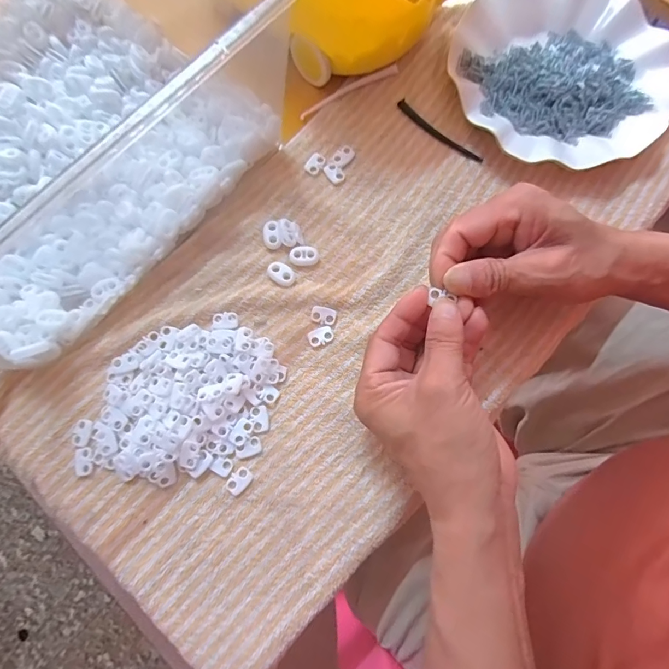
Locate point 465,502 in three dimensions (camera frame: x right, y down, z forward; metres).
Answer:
(0.067, 0.086, 0.219)

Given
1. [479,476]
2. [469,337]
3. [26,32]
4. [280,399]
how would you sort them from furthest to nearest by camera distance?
[26,32] → [280,399] → [469,337] → [479,476]

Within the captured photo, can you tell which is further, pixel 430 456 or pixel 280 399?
pixel 280 399

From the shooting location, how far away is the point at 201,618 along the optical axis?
27.5 cm

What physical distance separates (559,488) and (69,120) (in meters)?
0.489

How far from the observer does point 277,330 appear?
31.8cm

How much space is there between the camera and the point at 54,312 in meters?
0.292

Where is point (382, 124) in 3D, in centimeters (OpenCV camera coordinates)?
(4.1, -17.7, 36.2)

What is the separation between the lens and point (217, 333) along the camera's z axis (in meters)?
0.312

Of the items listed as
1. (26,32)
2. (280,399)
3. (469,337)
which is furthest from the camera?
(26,32)

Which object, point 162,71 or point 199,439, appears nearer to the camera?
point 199,439

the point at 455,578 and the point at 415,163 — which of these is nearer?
the point at 455,578

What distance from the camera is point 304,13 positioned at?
30.3cm

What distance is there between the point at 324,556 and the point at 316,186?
0.898ft

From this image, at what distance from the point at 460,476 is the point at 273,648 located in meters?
0.169

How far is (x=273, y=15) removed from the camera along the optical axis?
0.214 meters

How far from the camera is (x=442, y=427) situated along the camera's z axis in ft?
0.730

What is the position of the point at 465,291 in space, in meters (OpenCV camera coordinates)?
(0.081, -0.026, 0.264)

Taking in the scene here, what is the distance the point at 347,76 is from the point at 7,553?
91.8 cm

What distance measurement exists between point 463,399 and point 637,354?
0.256 metres

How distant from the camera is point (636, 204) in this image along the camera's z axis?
0.347 metres

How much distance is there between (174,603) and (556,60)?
50.2 cm

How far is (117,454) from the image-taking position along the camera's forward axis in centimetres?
29.4
